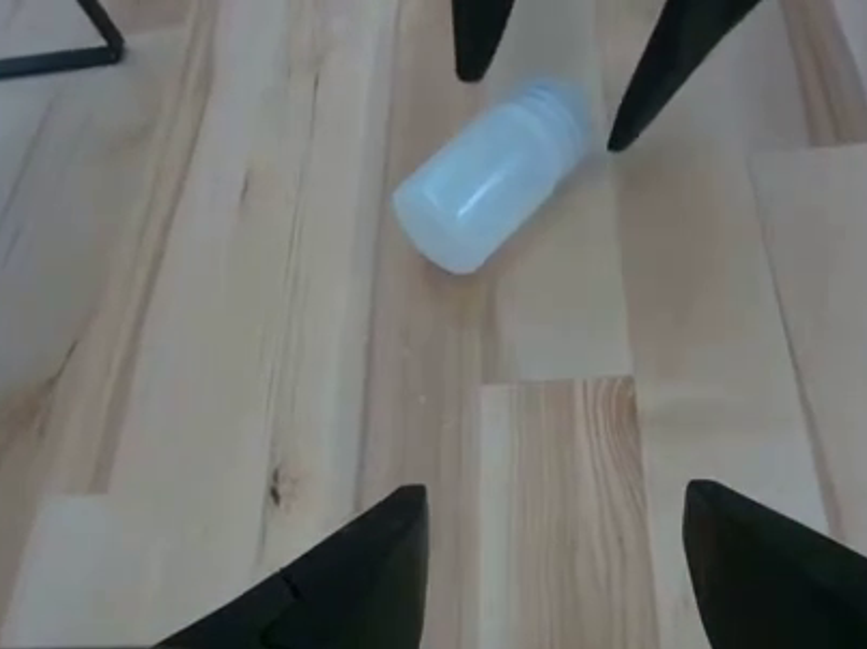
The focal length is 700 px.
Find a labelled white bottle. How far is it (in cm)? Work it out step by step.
Position in the image: (472, 194)
Endpoints: (461, 132), (537, 208)
Size in pixels = √((537 - 461)² + (208 - 132)²) = 107 px
Physical size ≈ 3.2 cm
Depth = focal length × physical size / size in pixels = 700 × 3.2 / 107 = 20.9 cm
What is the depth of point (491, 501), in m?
0.187
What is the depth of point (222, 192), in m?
0.254
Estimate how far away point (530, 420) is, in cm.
19.6
